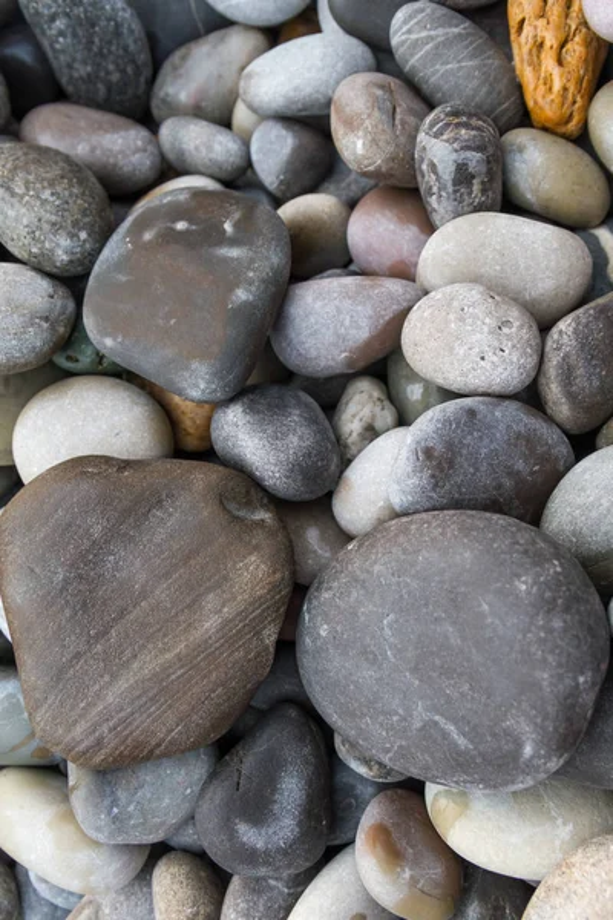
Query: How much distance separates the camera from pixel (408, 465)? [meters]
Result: 0.410
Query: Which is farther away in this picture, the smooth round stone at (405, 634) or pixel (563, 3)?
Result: pixel (563, 3)
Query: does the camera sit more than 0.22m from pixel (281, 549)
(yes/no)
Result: Yes.
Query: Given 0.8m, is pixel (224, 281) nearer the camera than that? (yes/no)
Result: Yes.
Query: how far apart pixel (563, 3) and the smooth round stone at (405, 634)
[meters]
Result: 0.241
